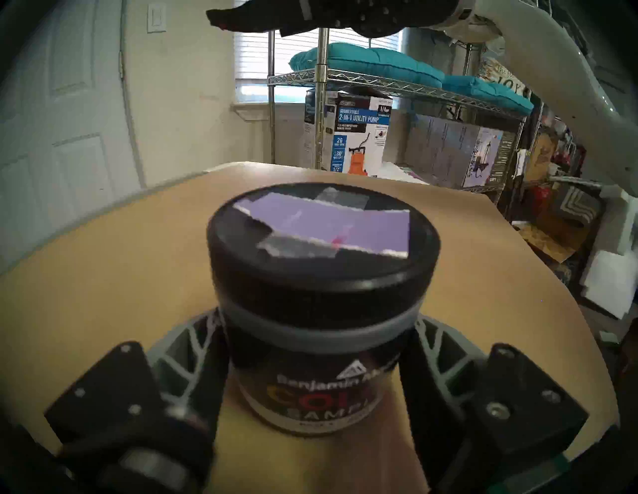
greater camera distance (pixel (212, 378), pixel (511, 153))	Pixel (511, 153)
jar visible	Yes
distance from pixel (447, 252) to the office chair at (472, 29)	Not found
